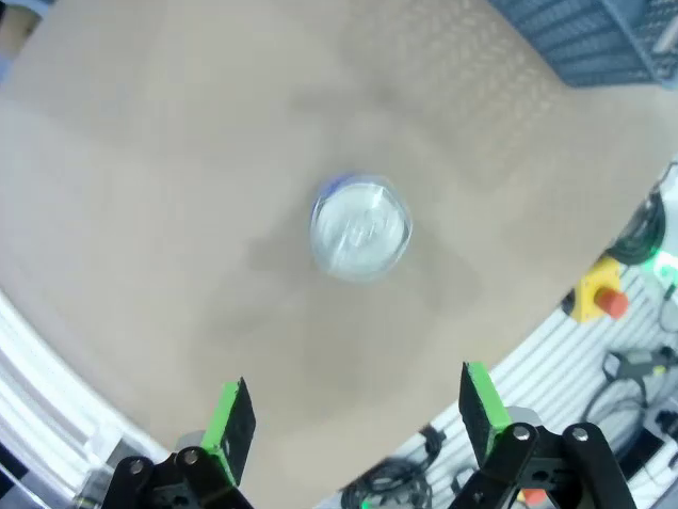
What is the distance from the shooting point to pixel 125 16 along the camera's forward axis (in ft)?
0.88

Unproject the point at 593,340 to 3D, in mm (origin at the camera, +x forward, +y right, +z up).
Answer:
(523, 415, -136)

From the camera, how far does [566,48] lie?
254mm

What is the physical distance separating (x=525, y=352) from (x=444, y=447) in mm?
200

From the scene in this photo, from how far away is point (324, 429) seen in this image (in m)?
0.37

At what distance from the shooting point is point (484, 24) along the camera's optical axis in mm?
285

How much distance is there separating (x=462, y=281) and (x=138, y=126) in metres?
0.32

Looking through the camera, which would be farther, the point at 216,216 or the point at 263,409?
the point at 263,409

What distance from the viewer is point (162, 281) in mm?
327

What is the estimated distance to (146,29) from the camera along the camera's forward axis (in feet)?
0.90

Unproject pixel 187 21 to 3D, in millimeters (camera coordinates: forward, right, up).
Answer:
(275, -131, 203)

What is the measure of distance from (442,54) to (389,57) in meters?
0.05

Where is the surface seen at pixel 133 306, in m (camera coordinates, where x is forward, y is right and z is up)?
(0.331, -0.197, -0.048)

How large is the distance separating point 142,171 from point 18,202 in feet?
0.53

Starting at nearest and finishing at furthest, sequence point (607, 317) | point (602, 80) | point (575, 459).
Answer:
point (575, 459)
point (602, 80)
point (607, 317)

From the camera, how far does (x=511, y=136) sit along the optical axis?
1.022 feet

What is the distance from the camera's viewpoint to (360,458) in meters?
0.38

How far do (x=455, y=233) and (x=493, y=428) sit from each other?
253mm

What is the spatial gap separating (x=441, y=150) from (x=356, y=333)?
0.588ft

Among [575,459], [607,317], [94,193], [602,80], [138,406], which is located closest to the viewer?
[575,459]

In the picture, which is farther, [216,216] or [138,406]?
[138,406]

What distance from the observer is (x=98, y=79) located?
281 millimetres

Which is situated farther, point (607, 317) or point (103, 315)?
point (607, 317)
